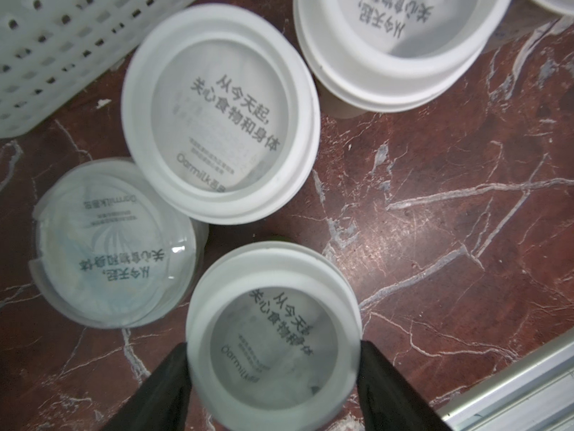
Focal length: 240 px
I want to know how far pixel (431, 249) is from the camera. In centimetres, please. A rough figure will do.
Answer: Somewhere near 17 cm.
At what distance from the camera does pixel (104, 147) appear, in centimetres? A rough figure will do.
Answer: Roughly 15 cm from the viewpoint.
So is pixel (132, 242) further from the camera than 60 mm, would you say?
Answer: yes
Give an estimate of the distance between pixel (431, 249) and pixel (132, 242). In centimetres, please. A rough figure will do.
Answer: They're about 18 cm apart.
